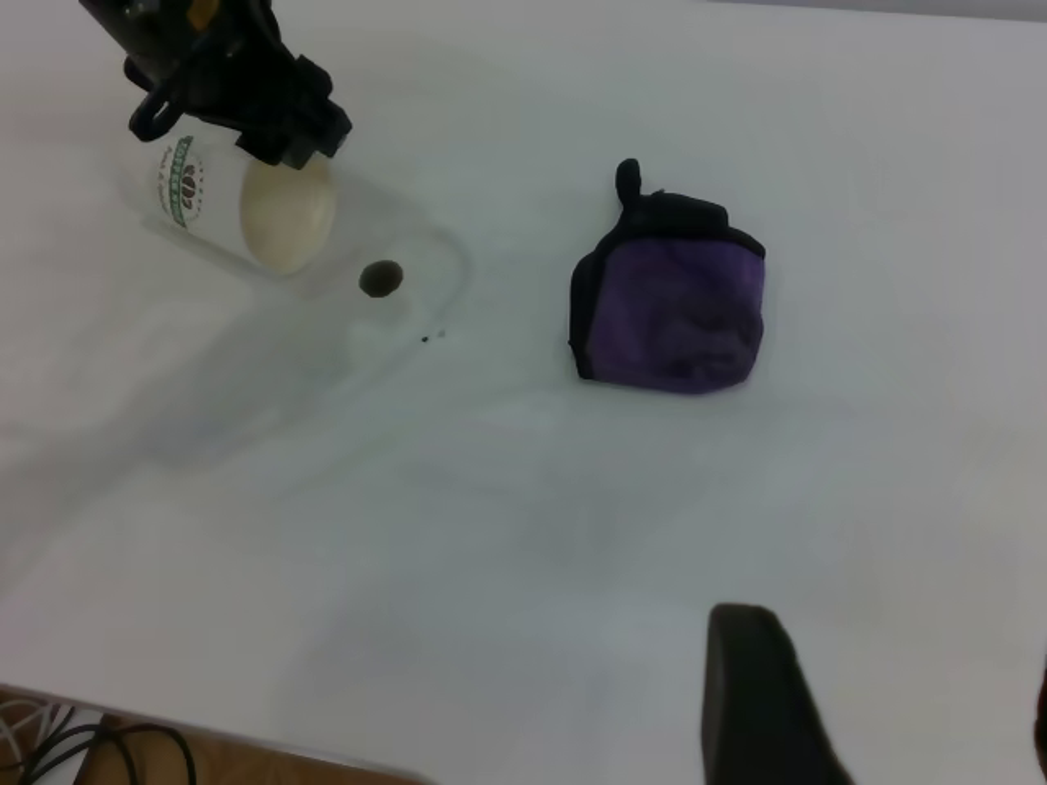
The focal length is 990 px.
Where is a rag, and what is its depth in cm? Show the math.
Pixel: (669, 303)
Edge pixels: (578, 264), (762, 295)
Size in pixels = sqrt((762 - 578)^2 + (295 - 264)^2) = 187 px
Physical size: about 11.1 cm
Distance = focal length * physical size / size in pixels = 990 * 11.1 / 187 = 58.8 cm
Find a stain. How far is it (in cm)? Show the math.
Pixel: (381, 280)
Edge pixels: (359, 278), (401, 278)
Size in pixels = 401 - 359 = 42 px
Physical size: about 2.7 cm
Distance = focal length * physical size / size in pixels = 990 * 2.7 / 42 = 63.6 cm
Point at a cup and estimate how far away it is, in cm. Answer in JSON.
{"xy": [246, 190], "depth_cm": 59.9}
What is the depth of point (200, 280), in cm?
64.4
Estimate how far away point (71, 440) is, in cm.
58.4
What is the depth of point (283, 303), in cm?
62.8
